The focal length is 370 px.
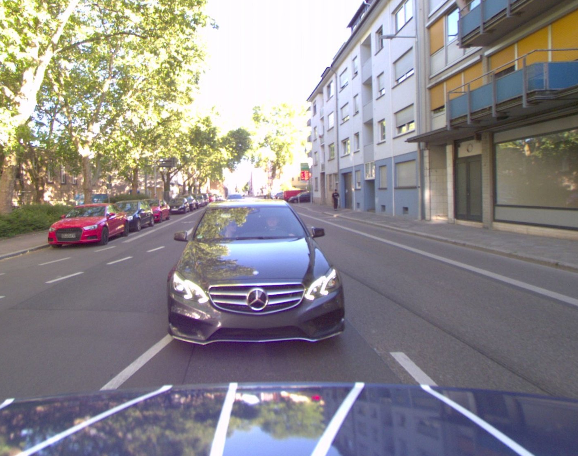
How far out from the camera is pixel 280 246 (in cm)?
498

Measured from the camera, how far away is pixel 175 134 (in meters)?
33.4

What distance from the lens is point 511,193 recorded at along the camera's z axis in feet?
46.0

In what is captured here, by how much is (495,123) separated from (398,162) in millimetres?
8753

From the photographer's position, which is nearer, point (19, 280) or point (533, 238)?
point (19, 280)

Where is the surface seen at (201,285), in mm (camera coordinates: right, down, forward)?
(-874, 554, 3581)

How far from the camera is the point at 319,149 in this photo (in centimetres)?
4080

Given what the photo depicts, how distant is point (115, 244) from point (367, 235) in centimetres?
932

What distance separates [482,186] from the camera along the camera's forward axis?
1454 cm

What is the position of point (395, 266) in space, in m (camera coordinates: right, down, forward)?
(2.30, 0.83, 8.97)

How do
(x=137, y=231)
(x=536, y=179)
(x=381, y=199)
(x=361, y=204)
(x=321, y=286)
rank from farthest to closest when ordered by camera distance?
1. (x=361, y=204)
2. (x=381, y=199)
3. (x=137, y=231)
4. (x=536, y=179)
5. (x=321, y=286)

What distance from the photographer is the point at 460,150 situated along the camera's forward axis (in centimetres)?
1575

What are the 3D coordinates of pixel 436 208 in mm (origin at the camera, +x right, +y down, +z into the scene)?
(6478, -934, 18042)

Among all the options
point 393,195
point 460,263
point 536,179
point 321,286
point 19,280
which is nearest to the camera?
point 321,286

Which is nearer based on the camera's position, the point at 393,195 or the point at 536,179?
the point at 536,179

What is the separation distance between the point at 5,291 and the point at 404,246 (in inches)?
418

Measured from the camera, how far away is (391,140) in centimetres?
2183

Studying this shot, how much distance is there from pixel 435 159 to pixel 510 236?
19.0ft

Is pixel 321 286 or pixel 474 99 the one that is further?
pixel 474 99

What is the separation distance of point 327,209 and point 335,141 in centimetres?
623

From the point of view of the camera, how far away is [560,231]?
11.5 m

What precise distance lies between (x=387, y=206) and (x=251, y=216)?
18783mm

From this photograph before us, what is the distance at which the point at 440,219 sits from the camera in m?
17.9
